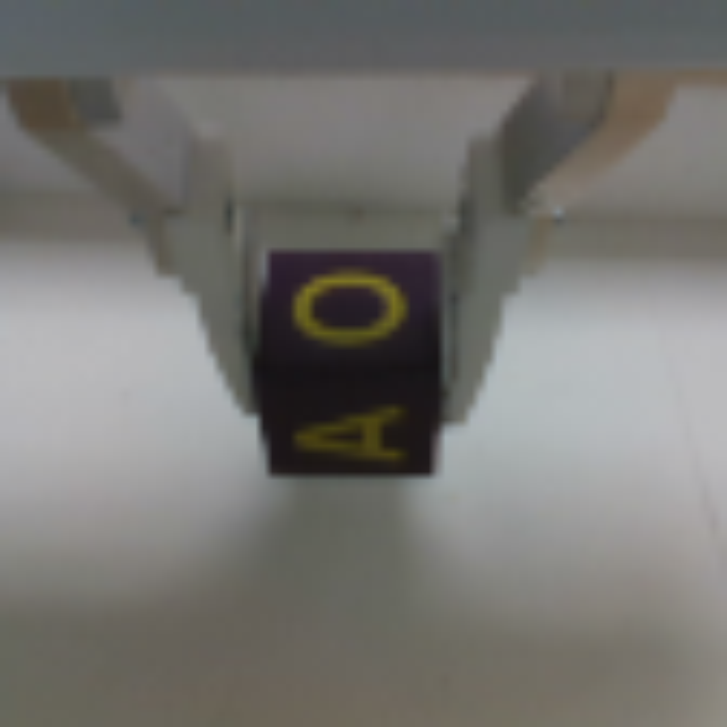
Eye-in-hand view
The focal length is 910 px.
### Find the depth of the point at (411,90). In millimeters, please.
254 millimeters.

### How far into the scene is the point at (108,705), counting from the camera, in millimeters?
193 millimeters.

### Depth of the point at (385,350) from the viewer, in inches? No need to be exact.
7 inches.

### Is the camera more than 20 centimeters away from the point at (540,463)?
Yes.

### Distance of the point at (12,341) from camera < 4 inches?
No.

